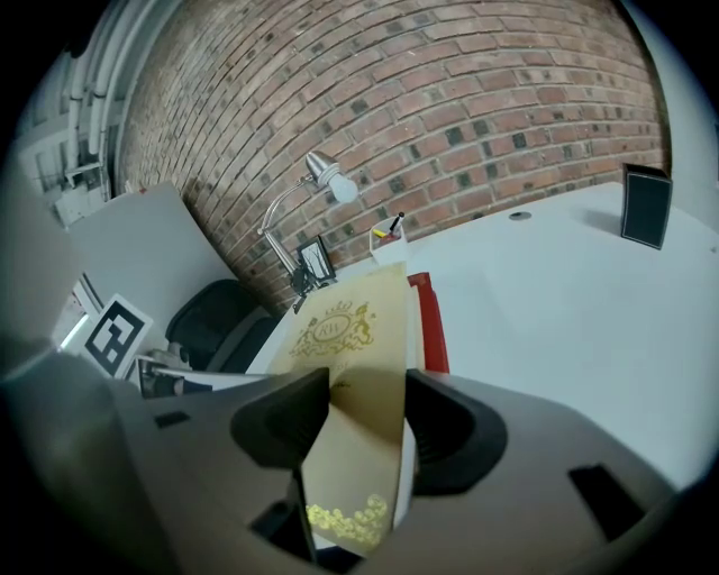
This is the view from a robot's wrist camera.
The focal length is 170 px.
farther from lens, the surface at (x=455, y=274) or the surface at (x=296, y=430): the surface at (x=455, y=274)
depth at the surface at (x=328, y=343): 12.4 centimeters
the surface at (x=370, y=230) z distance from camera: 50.8 centimeters
